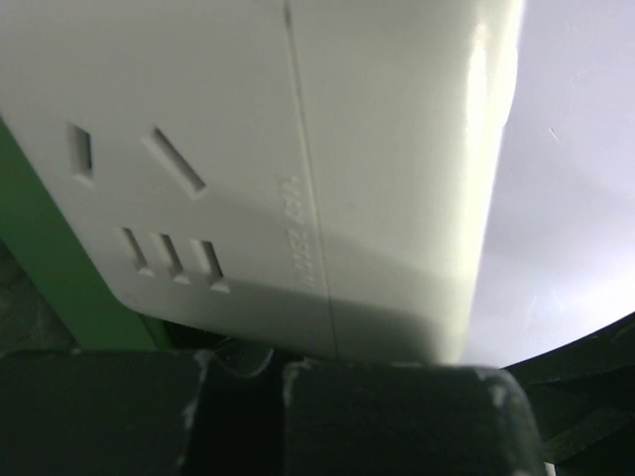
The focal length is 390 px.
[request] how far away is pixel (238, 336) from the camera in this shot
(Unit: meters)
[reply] about 0.075 meters
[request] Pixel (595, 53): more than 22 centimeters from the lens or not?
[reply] yes
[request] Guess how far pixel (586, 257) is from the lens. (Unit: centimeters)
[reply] about 57.6 centimeters
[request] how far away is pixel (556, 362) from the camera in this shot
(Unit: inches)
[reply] about 5.3 inches
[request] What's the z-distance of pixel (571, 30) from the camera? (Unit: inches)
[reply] about 17.4 inches
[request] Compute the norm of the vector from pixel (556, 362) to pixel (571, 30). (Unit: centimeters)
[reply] about 47.0 centimeters
